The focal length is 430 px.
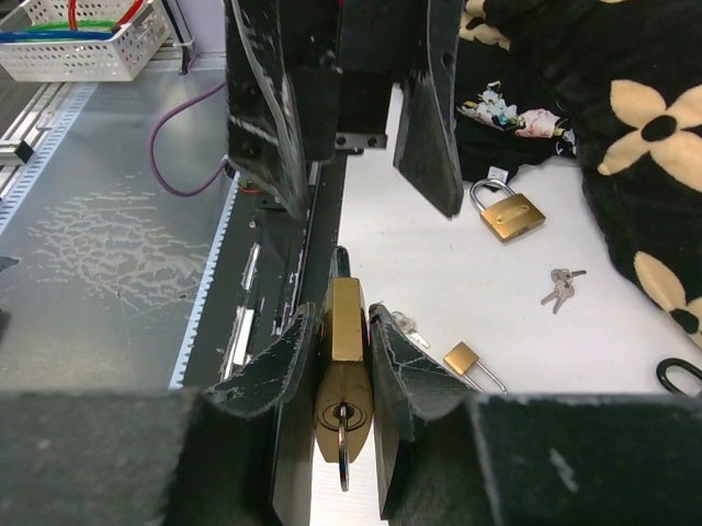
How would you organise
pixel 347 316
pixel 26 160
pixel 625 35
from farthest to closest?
1. pixel 26 160
2. pixel 625 35
3. pixel 347 316

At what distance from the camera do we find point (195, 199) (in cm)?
63.4

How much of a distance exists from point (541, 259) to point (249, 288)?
0.367 meters

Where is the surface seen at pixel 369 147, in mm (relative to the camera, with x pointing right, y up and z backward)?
(11, 71, -259)

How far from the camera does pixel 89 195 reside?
0.657 meters

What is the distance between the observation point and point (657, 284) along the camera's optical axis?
0.459m

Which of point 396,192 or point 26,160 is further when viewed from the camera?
point 26,160

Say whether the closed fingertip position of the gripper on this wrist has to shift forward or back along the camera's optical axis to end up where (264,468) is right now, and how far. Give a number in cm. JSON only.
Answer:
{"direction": "back", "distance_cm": 9.5}

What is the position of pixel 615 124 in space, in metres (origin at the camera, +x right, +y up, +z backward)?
(0.314, 0.166, -0.503)

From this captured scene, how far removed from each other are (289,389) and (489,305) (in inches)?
18.13

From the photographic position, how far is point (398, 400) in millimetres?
70

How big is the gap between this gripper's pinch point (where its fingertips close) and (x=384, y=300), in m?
0.373

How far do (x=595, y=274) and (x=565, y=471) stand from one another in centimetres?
55.5

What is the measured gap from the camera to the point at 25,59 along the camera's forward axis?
0.798 metres

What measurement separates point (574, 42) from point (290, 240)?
0.441m

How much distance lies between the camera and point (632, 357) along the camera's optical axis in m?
0.455

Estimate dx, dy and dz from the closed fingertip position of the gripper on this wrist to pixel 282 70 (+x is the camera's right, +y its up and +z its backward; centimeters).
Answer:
(-2.7, 9.9, -3.2)

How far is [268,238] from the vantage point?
581 mm

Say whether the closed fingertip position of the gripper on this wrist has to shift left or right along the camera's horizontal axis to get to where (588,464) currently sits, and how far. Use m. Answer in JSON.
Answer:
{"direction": "right", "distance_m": 0.019}

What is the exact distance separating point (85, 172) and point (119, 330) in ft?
1.046

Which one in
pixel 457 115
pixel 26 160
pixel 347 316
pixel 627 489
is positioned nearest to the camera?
pixel 627 489

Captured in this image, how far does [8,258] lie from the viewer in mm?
603

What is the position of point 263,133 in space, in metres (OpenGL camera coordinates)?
(-0.040, 0.060, -0.196)

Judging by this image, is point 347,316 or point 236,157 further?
point 236,157

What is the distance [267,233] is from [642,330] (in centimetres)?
46.7

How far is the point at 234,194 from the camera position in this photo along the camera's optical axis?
2.070ft

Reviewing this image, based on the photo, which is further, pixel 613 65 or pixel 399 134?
pixel 613 65
